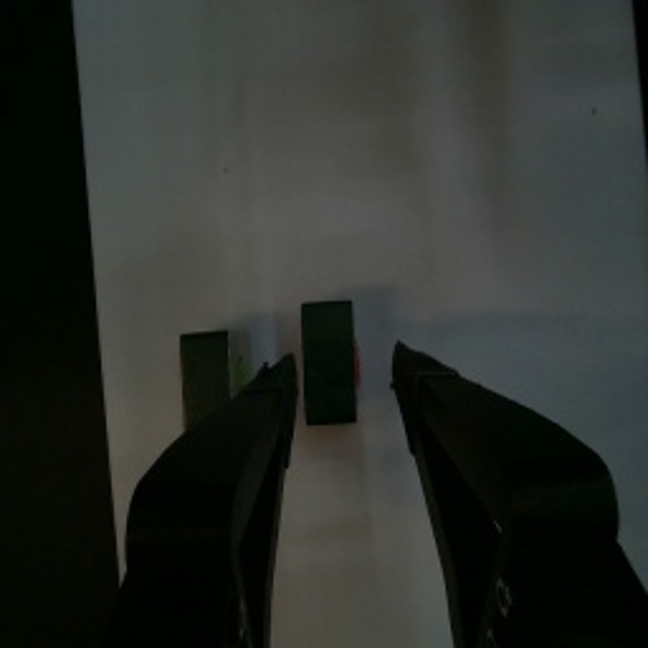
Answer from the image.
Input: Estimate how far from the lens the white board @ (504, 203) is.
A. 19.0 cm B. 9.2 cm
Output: A. 19.0 cm
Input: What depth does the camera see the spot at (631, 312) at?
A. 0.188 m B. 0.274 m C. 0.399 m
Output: A. 0.188 m
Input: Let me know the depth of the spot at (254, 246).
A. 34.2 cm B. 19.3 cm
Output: B. 19.3 cm
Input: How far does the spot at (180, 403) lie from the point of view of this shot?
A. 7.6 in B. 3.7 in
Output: A. 7.6 in
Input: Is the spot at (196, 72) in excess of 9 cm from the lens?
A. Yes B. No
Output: A. Yes
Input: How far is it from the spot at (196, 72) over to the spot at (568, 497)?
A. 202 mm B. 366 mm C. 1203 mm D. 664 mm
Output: A. 202 mm
